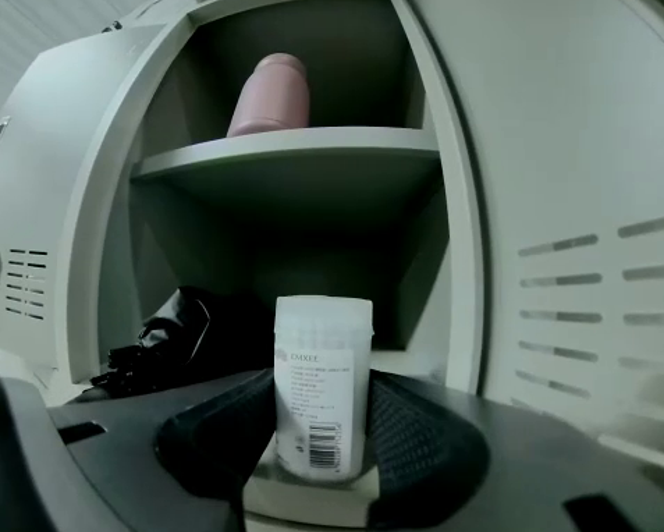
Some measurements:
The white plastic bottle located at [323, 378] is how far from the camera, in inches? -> 3 in.
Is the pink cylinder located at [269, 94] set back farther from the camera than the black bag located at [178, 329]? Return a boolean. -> True
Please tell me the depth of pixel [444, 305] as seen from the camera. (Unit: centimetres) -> 19 cm.
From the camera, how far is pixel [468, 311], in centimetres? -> 7 cm.
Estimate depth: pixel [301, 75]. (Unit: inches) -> 7 in.
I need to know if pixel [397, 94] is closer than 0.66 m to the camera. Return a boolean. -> True
